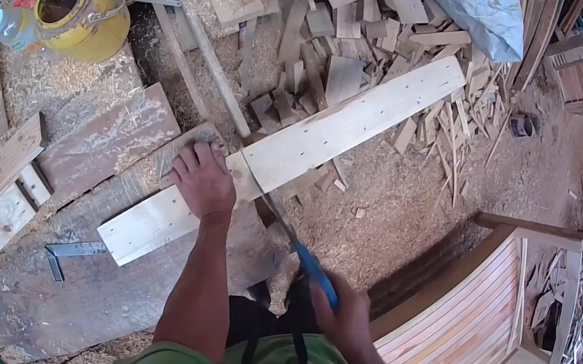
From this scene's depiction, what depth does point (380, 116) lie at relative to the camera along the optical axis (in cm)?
57.0

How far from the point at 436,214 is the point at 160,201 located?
1.49m

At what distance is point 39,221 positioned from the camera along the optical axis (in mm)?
448

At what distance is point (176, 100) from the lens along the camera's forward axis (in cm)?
72.2

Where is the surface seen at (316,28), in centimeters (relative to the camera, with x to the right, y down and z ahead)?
(9.1, -53.2, 85.2)

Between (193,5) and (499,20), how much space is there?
0.95 m

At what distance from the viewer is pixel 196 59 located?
72.3 cm

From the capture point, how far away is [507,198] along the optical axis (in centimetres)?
153.1

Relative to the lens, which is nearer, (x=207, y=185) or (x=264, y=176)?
(x=207, y=185)

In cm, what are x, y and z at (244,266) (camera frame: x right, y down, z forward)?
(-10.2, 18.6, 57.9)

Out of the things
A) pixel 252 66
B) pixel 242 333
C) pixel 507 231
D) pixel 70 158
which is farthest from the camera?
pixel 507 231

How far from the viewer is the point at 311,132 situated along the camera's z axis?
0.55m

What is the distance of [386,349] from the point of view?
3.564 ft

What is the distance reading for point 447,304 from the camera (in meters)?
1.12

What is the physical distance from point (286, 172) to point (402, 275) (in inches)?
51.53

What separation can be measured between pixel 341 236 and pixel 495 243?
3.055ft

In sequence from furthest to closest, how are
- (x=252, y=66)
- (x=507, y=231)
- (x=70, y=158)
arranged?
1. (x=507, y=231)
2. (x=252, y=66)
3. (x=70, y=158)

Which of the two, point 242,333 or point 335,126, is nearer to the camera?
point 335,126

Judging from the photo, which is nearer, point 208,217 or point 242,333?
point 208,217

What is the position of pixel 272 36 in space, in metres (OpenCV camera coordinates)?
(-0.065, -0.537, 0.923)

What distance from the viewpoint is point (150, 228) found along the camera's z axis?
19.41 inches

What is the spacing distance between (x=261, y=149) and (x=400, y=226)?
1150 millimetres

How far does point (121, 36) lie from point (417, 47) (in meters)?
0.98
